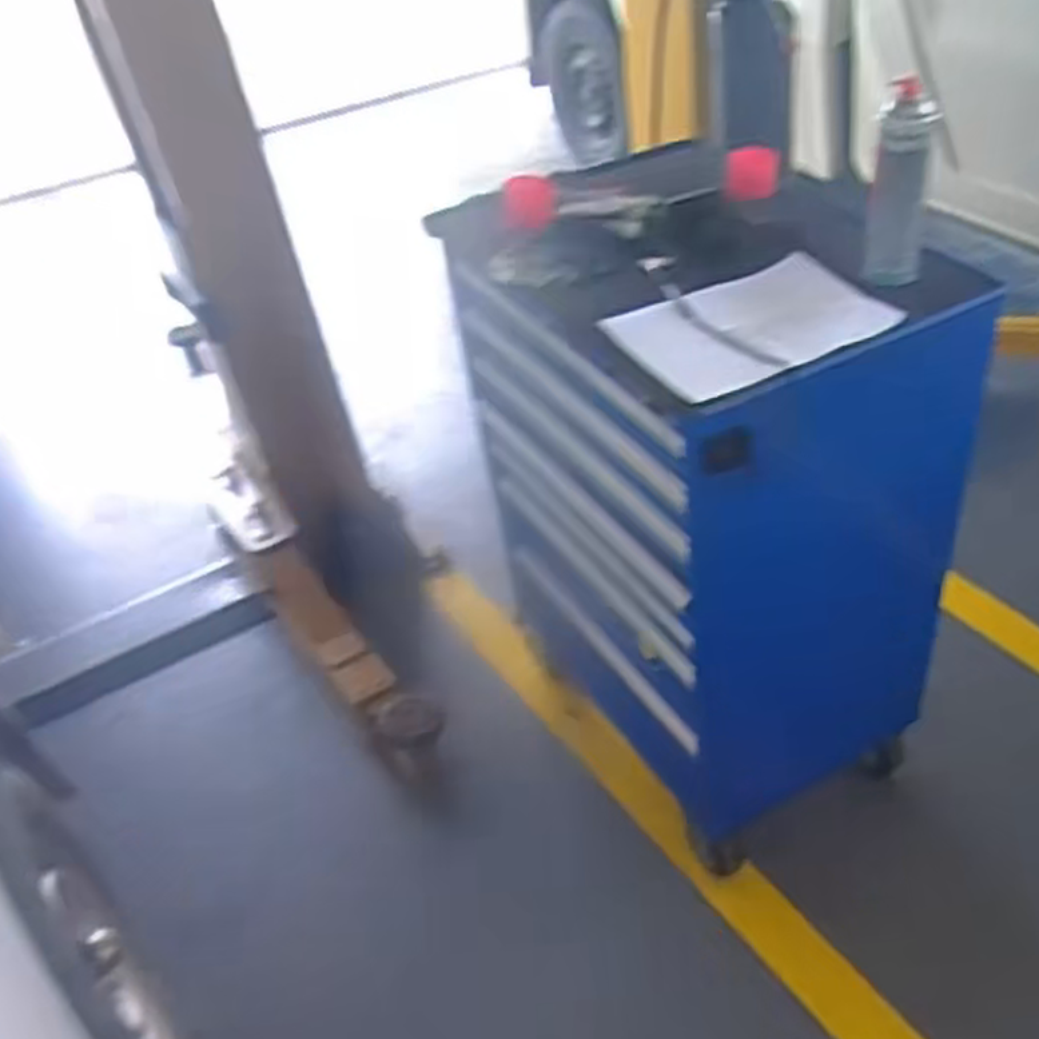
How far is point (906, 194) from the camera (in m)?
1.149
